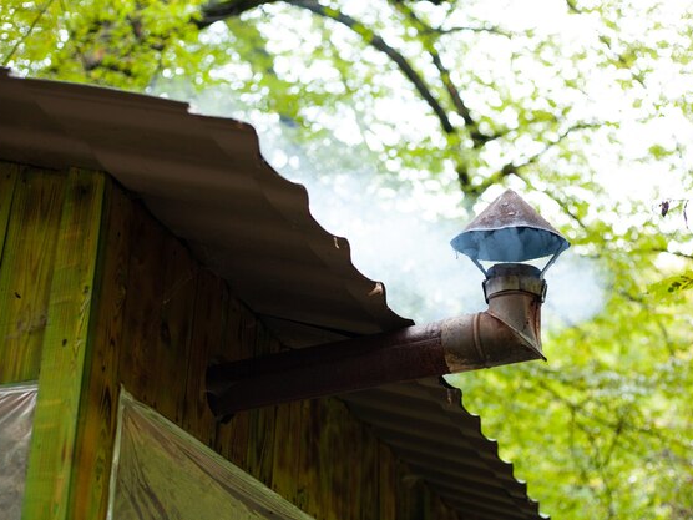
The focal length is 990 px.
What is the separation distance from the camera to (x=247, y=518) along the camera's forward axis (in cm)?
454

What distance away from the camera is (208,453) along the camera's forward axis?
14.0ft

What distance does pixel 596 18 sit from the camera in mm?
11821

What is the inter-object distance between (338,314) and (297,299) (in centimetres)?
21

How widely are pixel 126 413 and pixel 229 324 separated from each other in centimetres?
107

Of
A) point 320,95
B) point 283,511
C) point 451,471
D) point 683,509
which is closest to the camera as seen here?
point 283,511

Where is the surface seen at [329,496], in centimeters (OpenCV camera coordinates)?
(-10, 135, 568)

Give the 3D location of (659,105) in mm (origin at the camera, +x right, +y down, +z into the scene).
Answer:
(3210, -1583, 10164)

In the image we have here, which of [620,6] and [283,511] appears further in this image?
[620,6]

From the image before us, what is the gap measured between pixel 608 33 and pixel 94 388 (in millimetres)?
9494

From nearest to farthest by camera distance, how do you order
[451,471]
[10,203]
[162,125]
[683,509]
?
[162,125]
[10,203]
[451,471]
[683,509]

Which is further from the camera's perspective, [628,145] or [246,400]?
[628,145]

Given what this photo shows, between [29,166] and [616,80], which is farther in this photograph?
[616,80]

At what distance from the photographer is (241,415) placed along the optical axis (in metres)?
4.81

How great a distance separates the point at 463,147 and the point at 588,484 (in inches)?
191

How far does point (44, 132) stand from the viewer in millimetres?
3746

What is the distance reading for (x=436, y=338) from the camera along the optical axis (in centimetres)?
406

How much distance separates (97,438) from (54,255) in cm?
76

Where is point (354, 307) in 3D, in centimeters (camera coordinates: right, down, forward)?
(4, 21, 443)

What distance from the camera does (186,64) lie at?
1317 centimetres

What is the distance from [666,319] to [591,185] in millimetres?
2048

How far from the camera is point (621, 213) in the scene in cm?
1197

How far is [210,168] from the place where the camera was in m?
3.62
